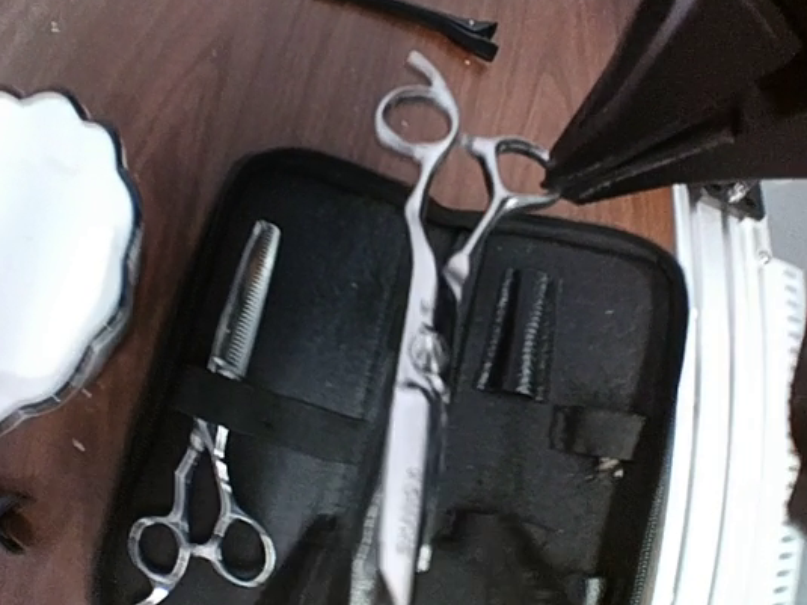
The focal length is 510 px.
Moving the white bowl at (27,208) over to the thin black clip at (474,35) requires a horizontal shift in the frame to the right.
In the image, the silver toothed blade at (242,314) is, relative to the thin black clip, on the left.
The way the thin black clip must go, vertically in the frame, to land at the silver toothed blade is down.
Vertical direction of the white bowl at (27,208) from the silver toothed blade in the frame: up
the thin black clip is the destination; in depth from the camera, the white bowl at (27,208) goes farther
